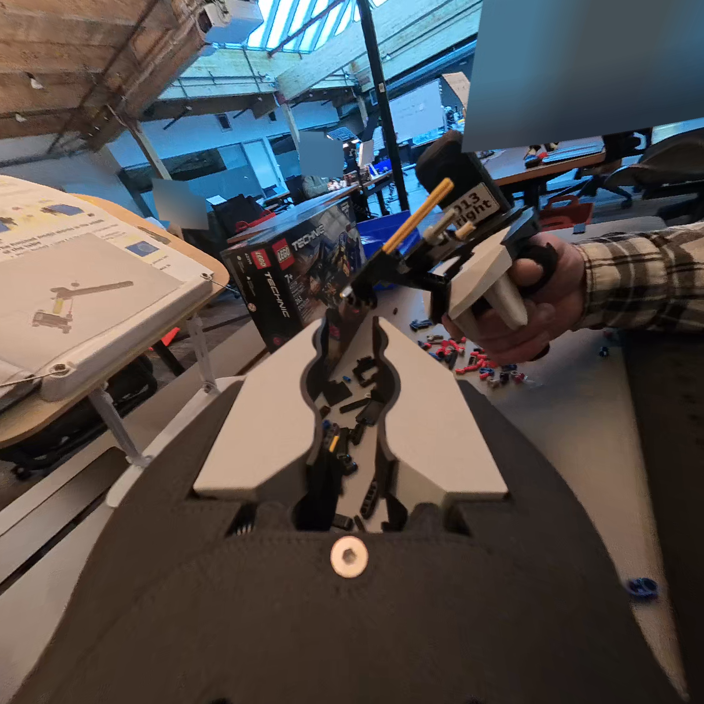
The camera is separated from the lego box at column 301, row 274 by 370 millimeters.
The depth gap between the yellow axle at column 419, row 217 and the farther point at column 379, row 31 is 4833 millimeters.
Between the assembly at column 396, row 266 and the stand at column 87, row 282, the one lying at greater depth is the stand.
